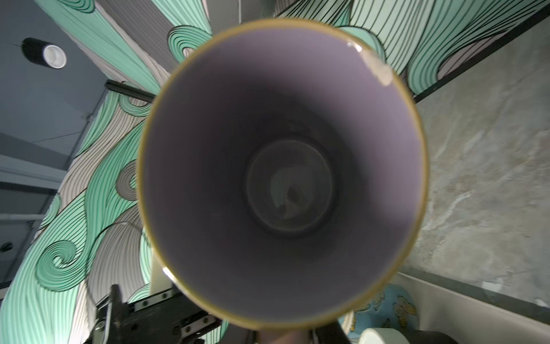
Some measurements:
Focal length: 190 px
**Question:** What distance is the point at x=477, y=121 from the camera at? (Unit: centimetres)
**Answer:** 28.8 centimetres

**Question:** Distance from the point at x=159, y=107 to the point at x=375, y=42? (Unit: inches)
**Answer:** 17.3 inches

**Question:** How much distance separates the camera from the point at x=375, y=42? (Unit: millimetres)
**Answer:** 376 millimetres

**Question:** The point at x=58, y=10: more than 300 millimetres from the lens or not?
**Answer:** Yes

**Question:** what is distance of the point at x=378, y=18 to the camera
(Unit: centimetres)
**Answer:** 33.7 centimetres

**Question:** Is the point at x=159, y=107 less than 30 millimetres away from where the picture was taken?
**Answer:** No

